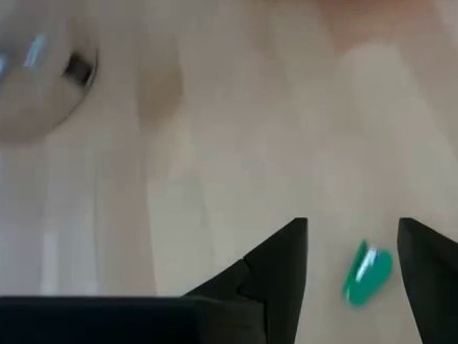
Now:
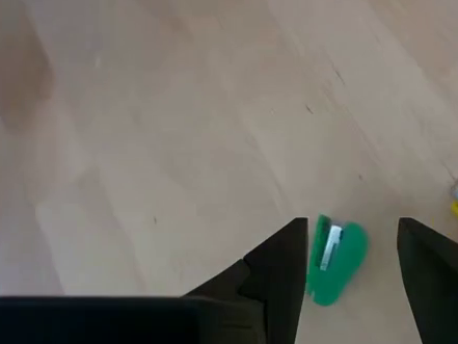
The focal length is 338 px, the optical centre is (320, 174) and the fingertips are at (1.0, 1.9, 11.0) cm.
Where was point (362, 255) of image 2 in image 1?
[388, 275]
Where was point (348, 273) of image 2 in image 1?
[376, 286]
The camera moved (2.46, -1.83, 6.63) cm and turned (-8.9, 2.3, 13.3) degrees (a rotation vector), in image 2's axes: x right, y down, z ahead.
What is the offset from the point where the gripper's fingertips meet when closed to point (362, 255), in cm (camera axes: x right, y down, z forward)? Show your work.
In image 1: (388, 275)
Lens distortion: small
With the camera's turn undone = (388, 275) rotated by (8.9, -2.3, -13.3) degrees = (387, 204)
Shift in y = 204 - 255 = -51 px
Pixels from centre = 204 - 174 = 30 px
Depth = (focal length * move down - pixels from centre * move ahead) / shift = (338 * (-1.83) - 30 * 6.63) / (-51) = (-618.54 - 198.9) / (-51) = -817.44 / (-51) = 16.0 cm
Right of the camera = (x - centre x) * depth / focal length = (362 - 320) * 16.0 / 338 = 2.0 cm
Down from the camera = (y - centre y) * depth / focal length = (255 - 174) * 16.0 / 338 = 3.8 cm
Offset = (right, down, depth) - fingertips = (2.0, 3.8, 16.0) - (1.0, 1.9, 11.0) = (1.0, 1.9, 5.0) cm
Between the fingers? no
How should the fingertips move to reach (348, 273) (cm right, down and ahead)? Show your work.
In image 1: (376, 286)
Lens distortion: small
With the camera's turn undone = (376, 286) rotated by (8.9, -2.3, -13.3) degrees = (378, 217)
Shift in y = 217 - 273 = -56 px
Pixels from centre = 217 - 174 = 43 px
Depth = (focal length * move down - pixels from centre * move ahead) / shift = (338 * (-1.83) - 43 * 6.63) / (-56) = (-618.54 - 285.09) / (-56) = -903.63 / (-56) = 16.1 cm
Right of the camera = (x - centre x) * depth / focal length = (348 - 320) * 16.1 / 338 = 1.3 cm
Down from the camera = (y - centre y) * depth / focal length = (273 - 174) * 16.1 / 338 = 4.7 cm
Offset = (right, down, depth) - fingertips = (1.3, 4.7, 16.1) - (1.0, 1.9, 11.0) = (0.3, 2.8, 5.1) cm
Between the fingers? no
